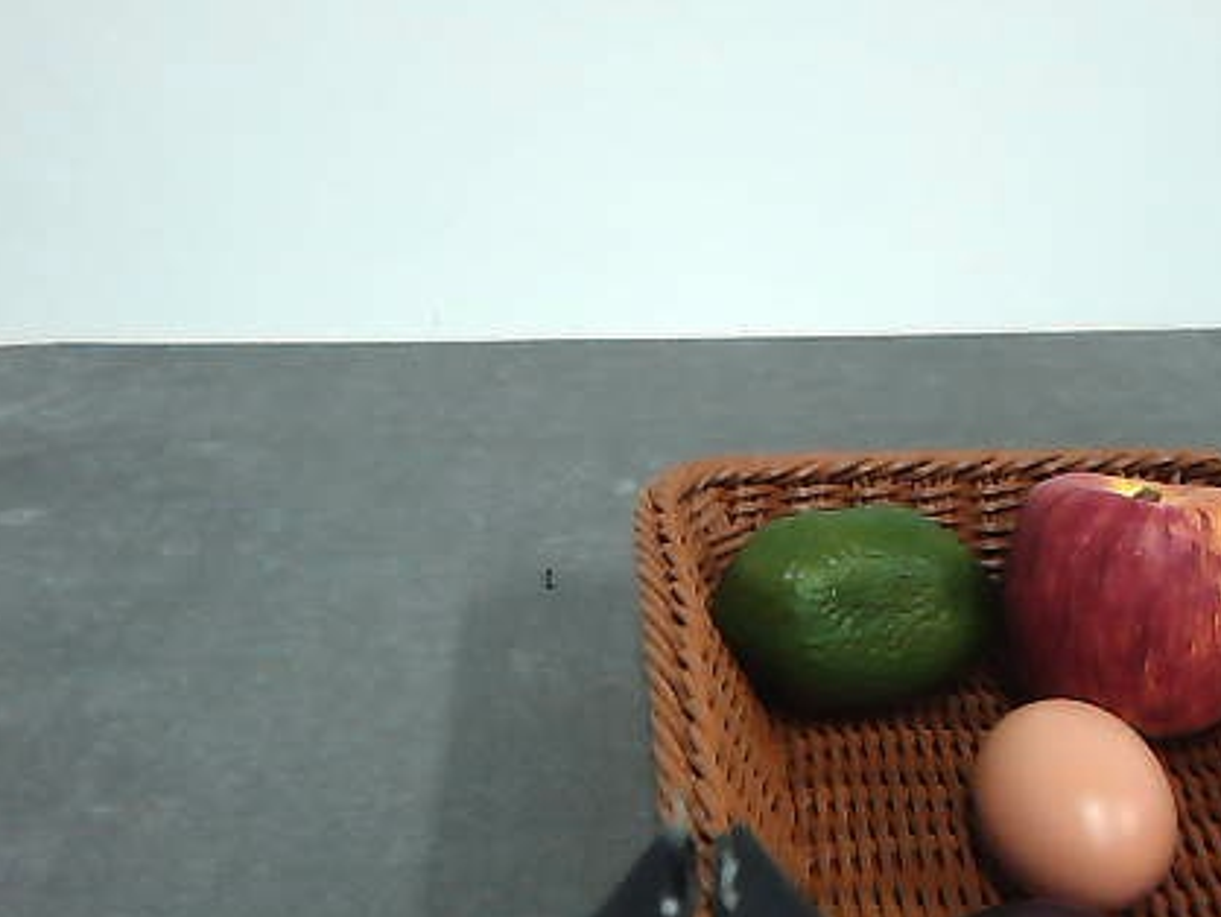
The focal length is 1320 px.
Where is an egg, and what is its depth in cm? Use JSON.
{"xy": [1073, 801], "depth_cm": 29.5}
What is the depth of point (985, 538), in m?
0.428
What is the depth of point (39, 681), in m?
0.416
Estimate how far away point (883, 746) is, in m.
0.375
